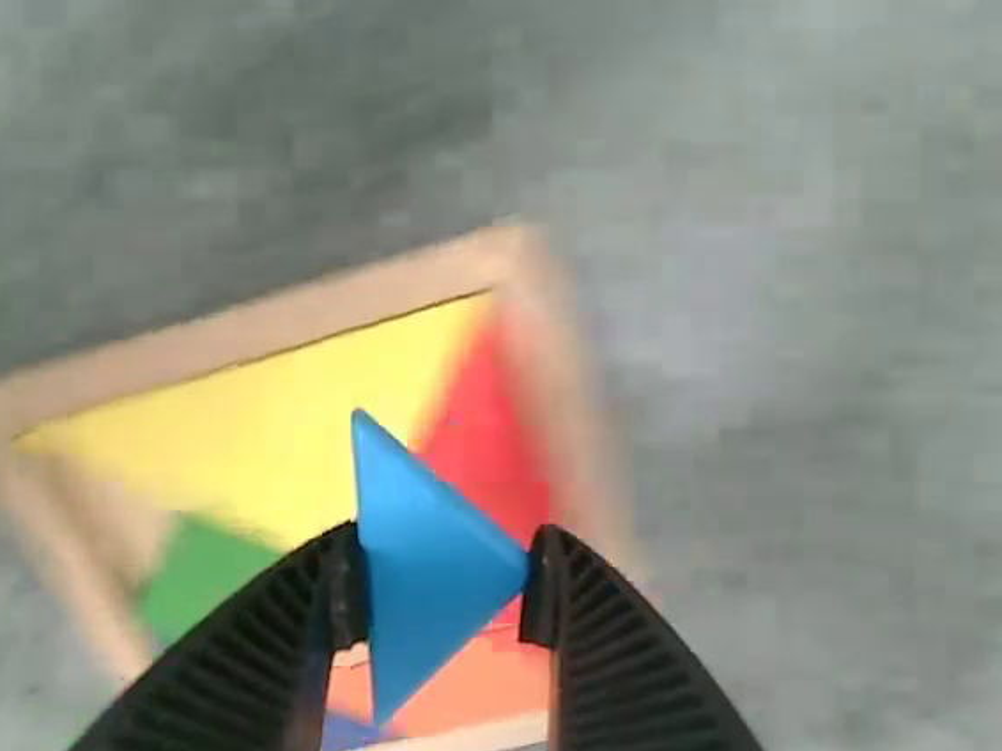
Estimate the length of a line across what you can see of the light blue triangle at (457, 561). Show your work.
Actual span ≈ 2.5 cm
Endpoints: (365, 569), (525, 556)
Span in the image = √((525 − 365)² + (569 − 556)²) = 161 px
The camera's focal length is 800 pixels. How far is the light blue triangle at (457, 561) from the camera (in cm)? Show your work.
Distance = focal length × actual span / span in the image = 800 × 2.5 / 161 = 12.4 cm
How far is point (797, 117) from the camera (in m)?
0.157
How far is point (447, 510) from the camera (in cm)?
11.9
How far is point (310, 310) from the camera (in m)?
0.153
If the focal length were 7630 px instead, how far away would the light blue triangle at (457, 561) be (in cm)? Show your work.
Distance = focal length × actual span / span in the image = 7630 × 2.5 / 161 = 118.5 cm
